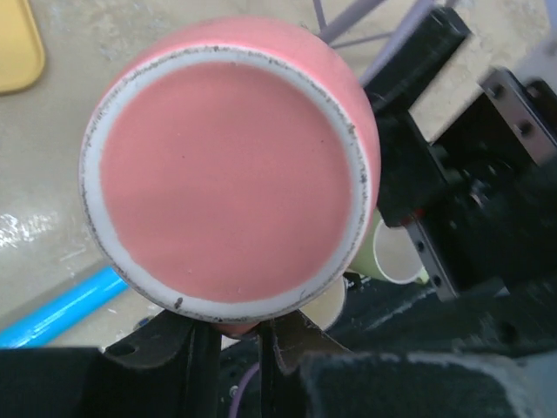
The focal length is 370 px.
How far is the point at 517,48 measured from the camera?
2.252 feet

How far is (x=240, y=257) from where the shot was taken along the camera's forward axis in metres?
0.081

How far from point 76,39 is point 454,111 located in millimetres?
542

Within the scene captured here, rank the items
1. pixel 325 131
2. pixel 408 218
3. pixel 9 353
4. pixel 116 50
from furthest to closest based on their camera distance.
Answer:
1. pixel 116 50
2. pixel 408 218
3. pixel 325 131
4. pixel 9 353

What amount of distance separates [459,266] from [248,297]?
143 mm

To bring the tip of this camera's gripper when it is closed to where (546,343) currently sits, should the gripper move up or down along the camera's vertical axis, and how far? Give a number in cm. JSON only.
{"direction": "down", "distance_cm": 1.8}

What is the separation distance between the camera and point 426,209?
0.199 meters

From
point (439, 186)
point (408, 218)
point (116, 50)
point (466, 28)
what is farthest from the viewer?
point (116, 50)

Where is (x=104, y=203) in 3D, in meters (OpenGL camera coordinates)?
(-0.038, 0.001, -0.079)

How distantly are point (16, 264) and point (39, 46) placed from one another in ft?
0.695

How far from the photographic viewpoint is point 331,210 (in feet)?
0.252

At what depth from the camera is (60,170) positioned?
36.2 centimetres

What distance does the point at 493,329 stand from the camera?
13.4cm

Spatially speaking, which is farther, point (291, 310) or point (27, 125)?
point (27, 125)

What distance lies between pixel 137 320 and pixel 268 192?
14.33 inches

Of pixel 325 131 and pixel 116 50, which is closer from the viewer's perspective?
pixel 325 131

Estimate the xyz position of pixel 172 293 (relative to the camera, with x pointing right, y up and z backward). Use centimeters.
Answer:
(-2.5, -1.9, -8.5)

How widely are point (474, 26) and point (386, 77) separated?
0.591m

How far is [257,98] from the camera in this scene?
7.1 cm

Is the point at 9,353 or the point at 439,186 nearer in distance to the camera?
the point at 9,353

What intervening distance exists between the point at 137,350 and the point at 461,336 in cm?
11.7

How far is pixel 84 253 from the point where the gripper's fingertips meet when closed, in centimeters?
28.7

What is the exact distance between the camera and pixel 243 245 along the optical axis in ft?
0.265

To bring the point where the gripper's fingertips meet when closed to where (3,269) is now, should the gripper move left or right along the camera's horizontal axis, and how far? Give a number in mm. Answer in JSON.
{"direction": "left", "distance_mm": 244}

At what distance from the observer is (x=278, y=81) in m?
0.069

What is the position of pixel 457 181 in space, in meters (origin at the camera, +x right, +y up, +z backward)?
(0.085, 0.013, -0.181)

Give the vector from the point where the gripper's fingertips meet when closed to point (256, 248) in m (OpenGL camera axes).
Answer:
(0.010, 0.017, 0.067)
